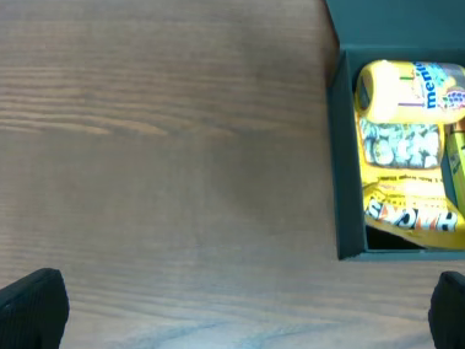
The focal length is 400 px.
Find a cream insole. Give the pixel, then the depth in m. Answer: can't see any cream insole
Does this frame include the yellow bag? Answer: yes
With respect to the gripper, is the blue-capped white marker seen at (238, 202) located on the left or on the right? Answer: not in view
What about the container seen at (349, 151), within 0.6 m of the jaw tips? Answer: yes
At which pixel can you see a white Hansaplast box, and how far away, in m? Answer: white Hansaplast box not visible
